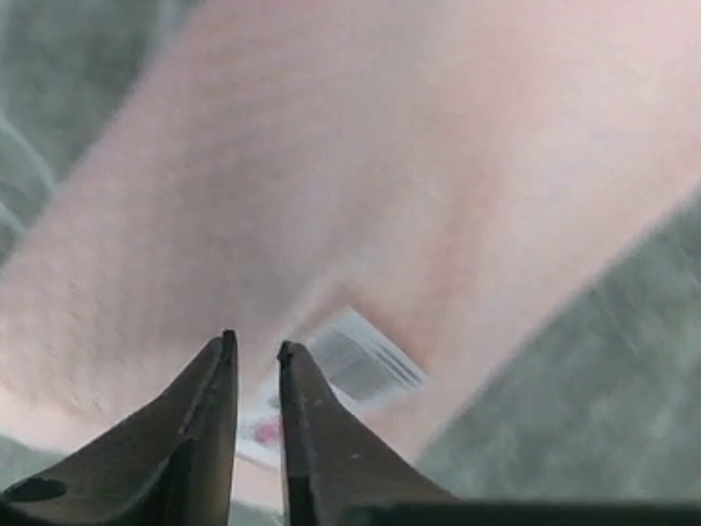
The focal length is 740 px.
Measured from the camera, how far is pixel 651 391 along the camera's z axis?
0.731 ft

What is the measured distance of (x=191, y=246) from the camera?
0.516ft

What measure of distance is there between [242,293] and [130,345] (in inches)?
1.12

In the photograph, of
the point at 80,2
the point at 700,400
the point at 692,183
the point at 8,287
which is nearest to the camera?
the point at 80,2

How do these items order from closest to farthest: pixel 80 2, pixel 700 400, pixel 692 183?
1. pixel 80 2
2. pixel 692 183
3. pixel 700 400

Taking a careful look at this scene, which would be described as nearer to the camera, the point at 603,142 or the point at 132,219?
the point at 132,219

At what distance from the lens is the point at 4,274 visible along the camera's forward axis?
0.151 metres

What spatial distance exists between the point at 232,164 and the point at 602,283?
0.341 ft

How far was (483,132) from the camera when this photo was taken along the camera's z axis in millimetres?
162

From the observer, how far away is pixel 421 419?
201 millimetres

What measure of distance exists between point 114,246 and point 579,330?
0.407 feet

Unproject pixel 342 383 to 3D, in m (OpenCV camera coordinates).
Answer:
(-0.002, 0.031, 0.188)

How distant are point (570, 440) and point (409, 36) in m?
0.135

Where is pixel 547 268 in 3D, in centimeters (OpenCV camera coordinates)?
(4.8, 0.1, 18.7)

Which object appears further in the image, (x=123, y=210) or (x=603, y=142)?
(x=603, y=142)

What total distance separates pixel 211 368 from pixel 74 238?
0.050 m

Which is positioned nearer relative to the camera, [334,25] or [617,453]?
[334,25]

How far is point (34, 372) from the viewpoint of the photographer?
0.161 metres

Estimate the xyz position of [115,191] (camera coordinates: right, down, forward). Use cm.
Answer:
(-4.8, -1.5, 14.8)

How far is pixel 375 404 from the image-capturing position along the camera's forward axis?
19.4 cm

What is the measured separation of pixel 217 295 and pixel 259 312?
0.43 inches

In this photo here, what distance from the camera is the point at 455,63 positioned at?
0.498ft

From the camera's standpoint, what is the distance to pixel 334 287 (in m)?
0.171
